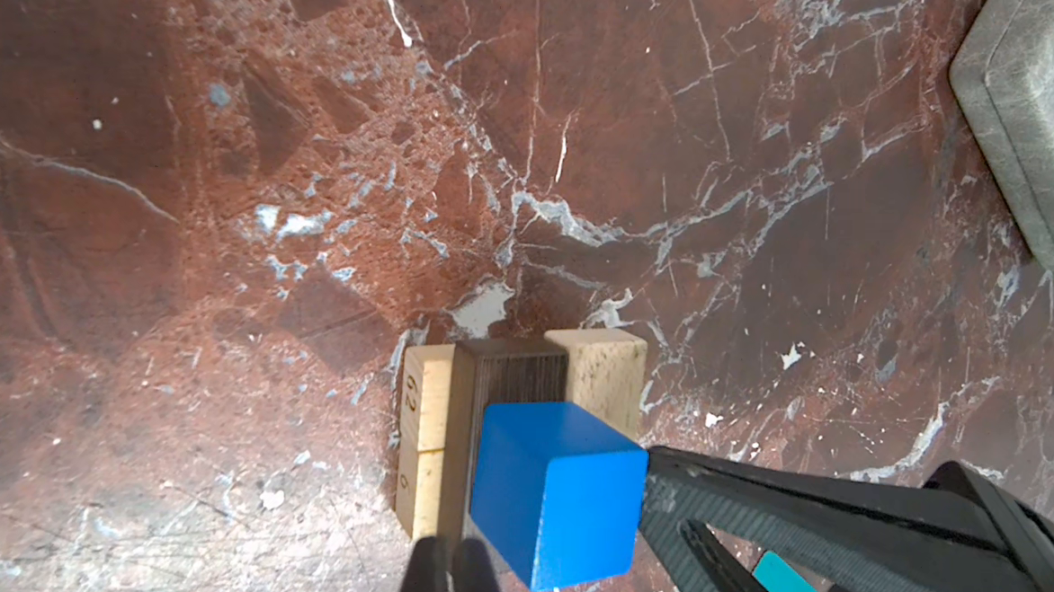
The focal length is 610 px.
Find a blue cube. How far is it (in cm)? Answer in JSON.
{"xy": [561, 474], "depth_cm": 13.5}
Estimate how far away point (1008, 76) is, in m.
0.269
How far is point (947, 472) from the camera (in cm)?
16.9
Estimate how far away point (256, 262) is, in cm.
15.8
